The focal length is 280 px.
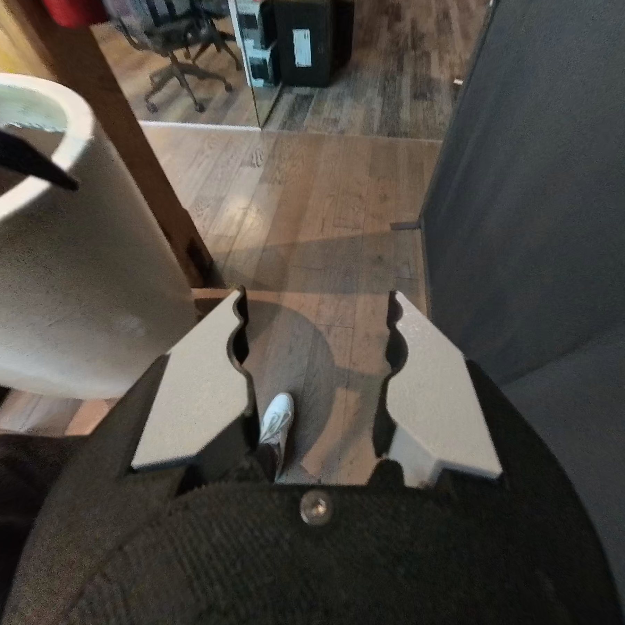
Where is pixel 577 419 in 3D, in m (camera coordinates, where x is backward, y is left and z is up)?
(-0.406, -0.398, -0.160)

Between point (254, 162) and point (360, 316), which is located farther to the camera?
point (254, 162)

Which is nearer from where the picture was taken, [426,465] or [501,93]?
[426,465]

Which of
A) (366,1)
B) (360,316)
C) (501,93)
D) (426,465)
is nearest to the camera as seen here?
(426,465)

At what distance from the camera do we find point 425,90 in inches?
91.27

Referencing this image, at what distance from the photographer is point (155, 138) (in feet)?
6.76

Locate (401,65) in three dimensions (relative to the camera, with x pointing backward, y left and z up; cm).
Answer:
(-259.0, -83.1, 228.5)

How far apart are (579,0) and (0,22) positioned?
1.09 m

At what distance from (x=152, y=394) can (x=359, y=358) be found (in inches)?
42.64

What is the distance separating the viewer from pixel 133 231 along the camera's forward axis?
60.3 cm

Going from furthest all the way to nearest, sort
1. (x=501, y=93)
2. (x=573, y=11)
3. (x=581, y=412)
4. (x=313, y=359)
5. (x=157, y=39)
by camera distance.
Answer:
(x=157, y=39) > (x=313, y=359) > (x=501, y=93) > (x=573, y=11) > (x=581, y=412)

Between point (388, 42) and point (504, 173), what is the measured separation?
10.831ft

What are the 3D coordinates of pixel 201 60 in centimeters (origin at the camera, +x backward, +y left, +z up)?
(-274.4, 105.7, 242.0)

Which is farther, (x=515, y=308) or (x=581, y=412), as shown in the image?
(x=515, y=308)

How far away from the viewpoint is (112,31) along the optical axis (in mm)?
3094

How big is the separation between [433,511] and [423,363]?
0.04 m

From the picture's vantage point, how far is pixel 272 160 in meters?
1.86

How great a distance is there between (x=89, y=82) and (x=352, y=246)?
107.7 centimetres

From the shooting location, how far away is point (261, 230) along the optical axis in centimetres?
152.3

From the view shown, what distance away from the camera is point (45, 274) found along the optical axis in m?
0.46

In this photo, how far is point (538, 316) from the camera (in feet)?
1.67

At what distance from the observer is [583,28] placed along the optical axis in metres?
0.46

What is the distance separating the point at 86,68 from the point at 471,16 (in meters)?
4.50
